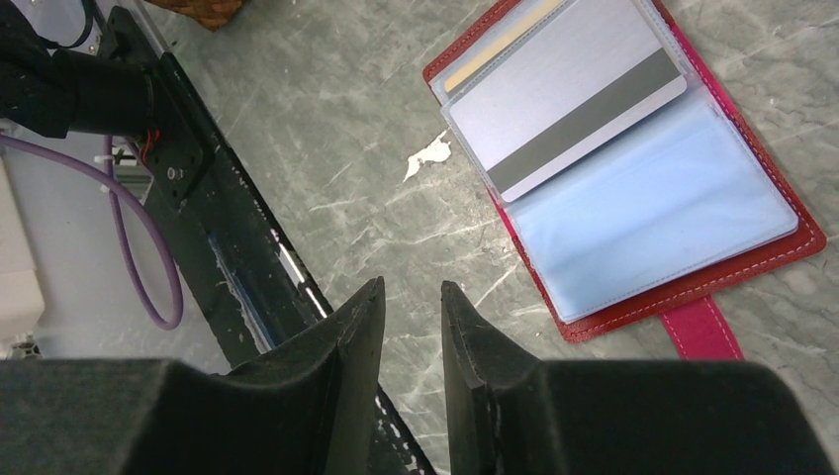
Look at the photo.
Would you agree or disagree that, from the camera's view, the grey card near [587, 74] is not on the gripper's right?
Disagree.
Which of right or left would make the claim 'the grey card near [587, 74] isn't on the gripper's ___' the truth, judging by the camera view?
Left.
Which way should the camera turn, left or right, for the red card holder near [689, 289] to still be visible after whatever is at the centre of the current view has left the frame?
Right.
